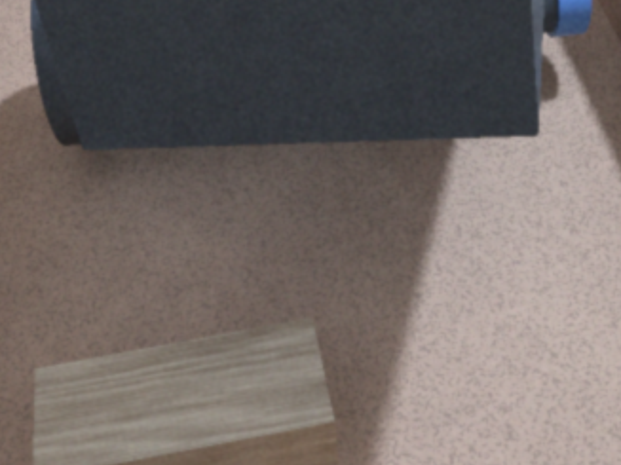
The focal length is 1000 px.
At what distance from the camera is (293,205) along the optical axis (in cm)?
38.8

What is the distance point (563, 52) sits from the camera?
0.437 metres

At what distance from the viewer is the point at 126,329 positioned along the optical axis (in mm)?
356

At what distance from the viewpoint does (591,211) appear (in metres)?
0.377

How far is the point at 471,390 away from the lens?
33.1 cm

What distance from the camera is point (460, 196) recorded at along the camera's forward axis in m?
0.386

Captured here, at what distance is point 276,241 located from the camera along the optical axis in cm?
37.7
